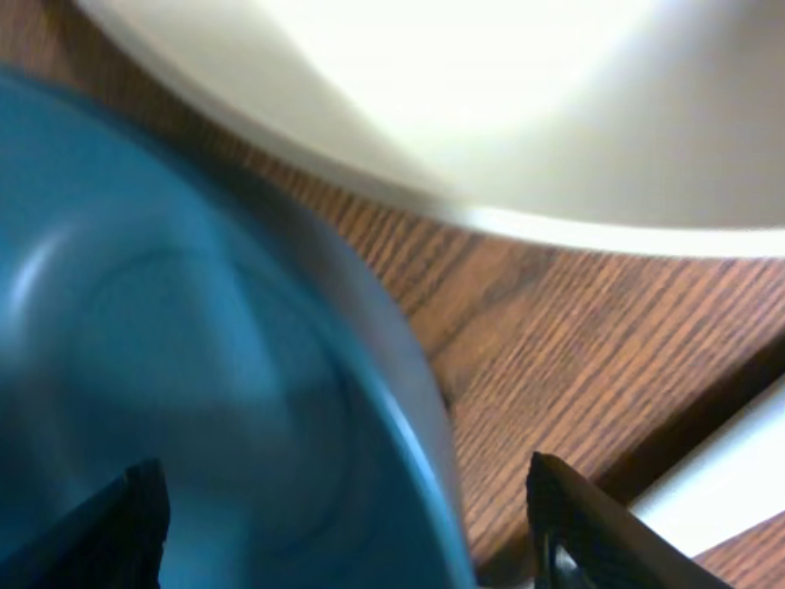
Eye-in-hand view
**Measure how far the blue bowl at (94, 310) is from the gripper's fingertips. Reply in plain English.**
Looks like 9.1 cm.

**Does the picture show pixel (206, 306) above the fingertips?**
Yes.

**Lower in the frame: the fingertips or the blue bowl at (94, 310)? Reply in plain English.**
In the frame, the fingertips appear lower than the blue bowl at (94, 310).

